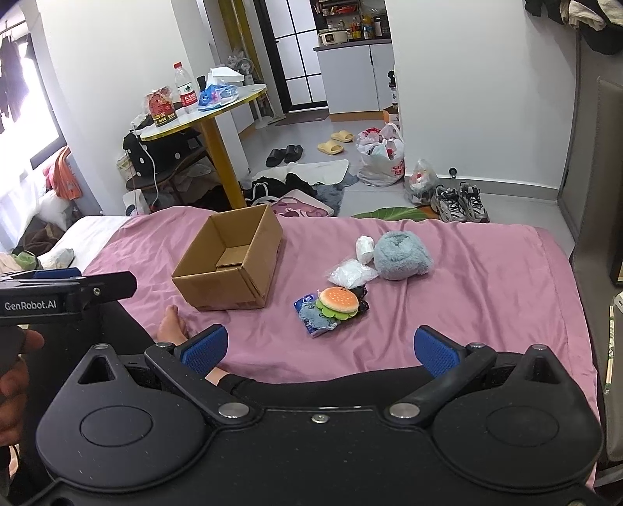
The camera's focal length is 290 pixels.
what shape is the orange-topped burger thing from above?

it looks roughly round.

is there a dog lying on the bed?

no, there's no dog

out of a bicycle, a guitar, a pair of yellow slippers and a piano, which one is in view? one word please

slippers

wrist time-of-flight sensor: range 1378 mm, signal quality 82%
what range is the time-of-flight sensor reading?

1378 mm

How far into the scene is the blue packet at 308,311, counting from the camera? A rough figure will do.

39 cm

